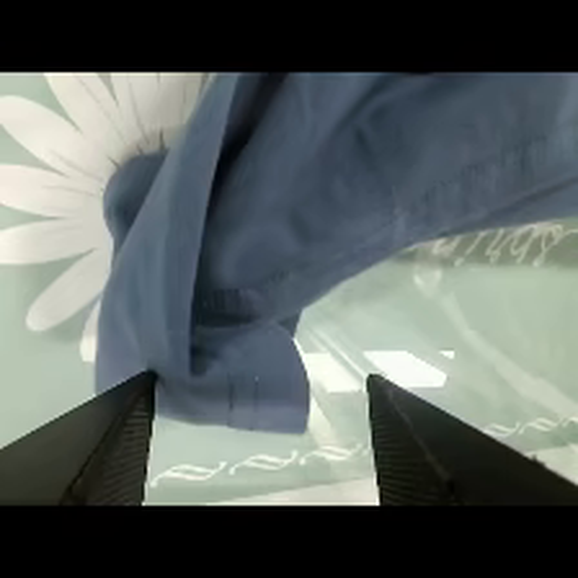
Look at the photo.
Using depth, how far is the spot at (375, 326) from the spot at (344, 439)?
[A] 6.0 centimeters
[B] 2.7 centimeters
A
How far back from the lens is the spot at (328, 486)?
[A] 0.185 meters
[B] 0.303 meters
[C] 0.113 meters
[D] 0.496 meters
B
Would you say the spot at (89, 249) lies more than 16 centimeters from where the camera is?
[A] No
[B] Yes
B
